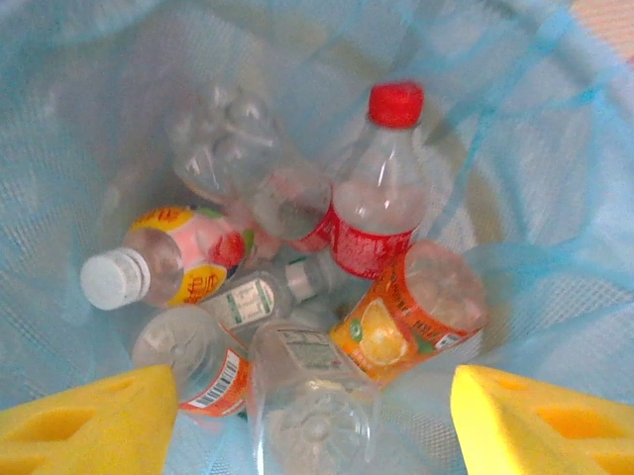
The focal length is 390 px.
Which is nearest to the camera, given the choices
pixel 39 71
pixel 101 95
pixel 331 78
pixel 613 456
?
pixel 613 456

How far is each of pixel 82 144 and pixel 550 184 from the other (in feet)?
0.71

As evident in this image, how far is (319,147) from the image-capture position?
28.7 cm

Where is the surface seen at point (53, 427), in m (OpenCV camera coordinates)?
(-0.047, 0.035, 0.071)

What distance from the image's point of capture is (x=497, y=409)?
0.07 meters

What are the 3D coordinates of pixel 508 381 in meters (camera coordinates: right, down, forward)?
(0.041, 0.029, 0.079)

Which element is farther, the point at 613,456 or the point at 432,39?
the point at 432,39

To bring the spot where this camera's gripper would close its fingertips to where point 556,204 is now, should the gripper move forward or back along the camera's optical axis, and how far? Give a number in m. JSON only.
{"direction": "forward", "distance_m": 0.076}

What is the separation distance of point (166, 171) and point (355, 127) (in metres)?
0.13

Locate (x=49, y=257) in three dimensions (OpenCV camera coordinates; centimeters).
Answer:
(-11.4, 0.8, 16.7)

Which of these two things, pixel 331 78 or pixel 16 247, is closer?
pixel 16 247

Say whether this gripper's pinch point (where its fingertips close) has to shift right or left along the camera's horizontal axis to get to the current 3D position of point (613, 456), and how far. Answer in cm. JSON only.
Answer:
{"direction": "right", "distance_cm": 4.4}

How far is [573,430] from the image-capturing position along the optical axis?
0.231 ft

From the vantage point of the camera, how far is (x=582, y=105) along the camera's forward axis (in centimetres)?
15.7

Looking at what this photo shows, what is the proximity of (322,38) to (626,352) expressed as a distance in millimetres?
198

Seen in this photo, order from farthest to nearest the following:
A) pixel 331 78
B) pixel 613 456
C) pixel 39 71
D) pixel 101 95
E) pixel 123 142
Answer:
pixel 331 78 > pixel 123 142 > pixel 101 95 > pixel 39 71 > pixel 613 456

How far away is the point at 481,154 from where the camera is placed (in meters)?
0.21

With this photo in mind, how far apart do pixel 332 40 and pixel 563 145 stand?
12.7cm

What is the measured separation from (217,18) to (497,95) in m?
0.14

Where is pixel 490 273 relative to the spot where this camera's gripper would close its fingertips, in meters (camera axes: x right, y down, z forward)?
(0.099, -0.016, 0.122)

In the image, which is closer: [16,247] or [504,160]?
[16,247]

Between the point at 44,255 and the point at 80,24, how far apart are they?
0.10m

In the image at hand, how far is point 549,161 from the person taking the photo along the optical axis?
0.17 metres

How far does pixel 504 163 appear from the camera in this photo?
0.636 ft

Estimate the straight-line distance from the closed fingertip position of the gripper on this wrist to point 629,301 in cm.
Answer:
12.2

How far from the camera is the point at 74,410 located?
7.0 centimetres

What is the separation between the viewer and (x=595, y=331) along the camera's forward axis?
0.492ft
